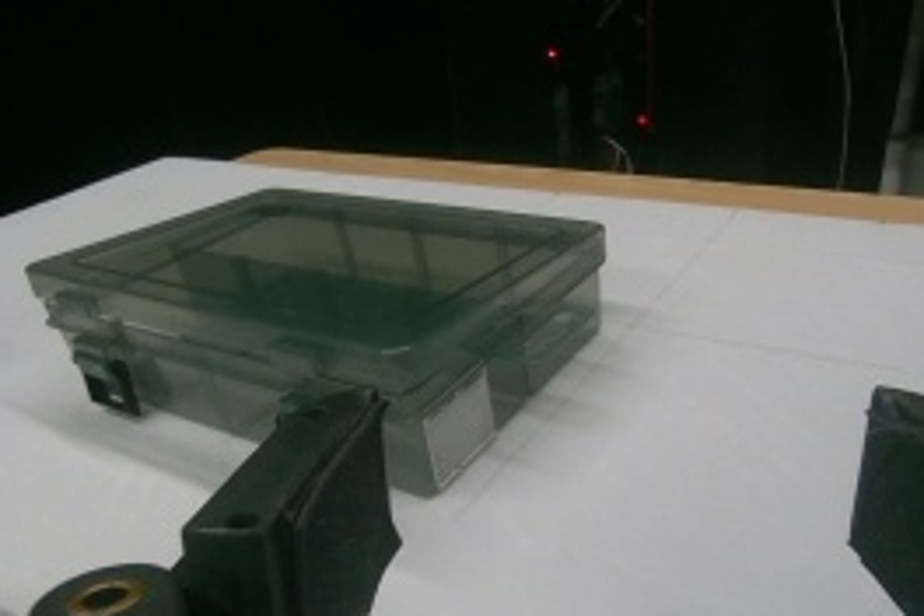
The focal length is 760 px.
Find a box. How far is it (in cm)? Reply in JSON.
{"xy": [232, 306], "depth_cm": 25.4}
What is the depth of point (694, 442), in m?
0.264
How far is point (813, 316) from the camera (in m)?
0.329
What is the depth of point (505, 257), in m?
0.339
